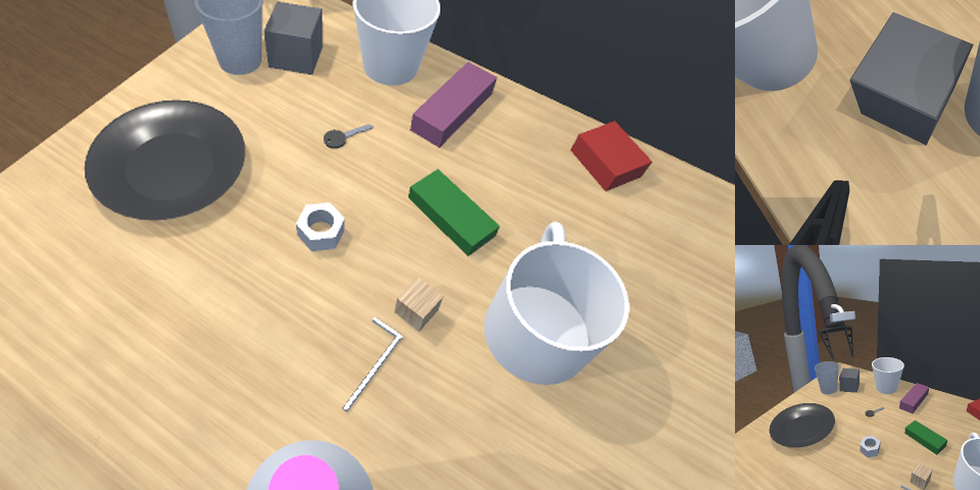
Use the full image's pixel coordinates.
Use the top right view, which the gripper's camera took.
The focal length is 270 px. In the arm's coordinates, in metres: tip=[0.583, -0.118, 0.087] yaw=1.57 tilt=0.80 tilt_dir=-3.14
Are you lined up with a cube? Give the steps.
Cube: at (909, 76)
Spot straight below the gripper: (910, 196)
Error right in the image: about 0.000 m
Error up in the image: about 0.059 m
Image right, in the arm's axes = (cos(yaw), sin(yaw)) = (cos(1.57), sin(1.57)) = (0.001, 1.000)
Image up, in the arm's axes = (-sin(yaw), cos(yaw)) = (-1.000, 0.001)
Move = error right * image right + error up * image up = 0.000 * (0.001, 1.000) + 0.059 * (-1.000, 0.001) = (-0.059, 0.000) m
Target = tip + move = (0.583, -0.118) + (-0.059, 0.000) = (0.524, -0.118) m
Distance to move = sqrt((-0.059)^2 + 0.000^2) = 0.059 m
Lined up (within 0.02 m)? 0.059 >= 0.02, so no
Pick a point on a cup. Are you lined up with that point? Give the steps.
Cup: at (751, 41)
Spot straight below the gripper: (910, 196)
Error right in the image: about -0.079 m
Error up in the image: about 0.073 m
Image right, in the arm's axes = (cos(yaw), sin(yaw)) = (cos(1.57), sin(1.57)) = (0.001, 1.000)
Image up, in the arm's axes = (-sin(yaw), cos(yaw)) = (-1.000, 0.001)
Move = error right * image right + error up * image up = -0.079 * (0.001, 1.000) + 0.073 * (-1.000, 0.001) = (-0.073, -0.079) m
Target = tip + move = (0.583, -0.118) + (-0.073, -0.079) = (0.510, -0.197) m
Distance to move = sqrt((-0.073)^2 + (-0.079)^2) = 0.108 m
Lined up (within 0.02 m)? 0.108 >= 0.02, so no
